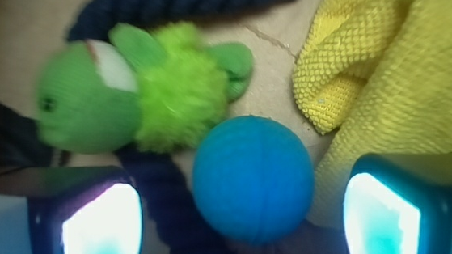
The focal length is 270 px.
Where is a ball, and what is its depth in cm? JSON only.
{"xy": [252, 173], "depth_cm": 7.1}
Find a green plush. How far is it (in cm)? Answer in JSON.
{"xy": [157, 88], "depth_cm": 8.7}
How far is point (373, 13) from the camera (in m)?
0.078
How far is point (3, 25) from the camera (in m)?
0.131
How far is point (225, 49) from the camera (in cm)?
10.5
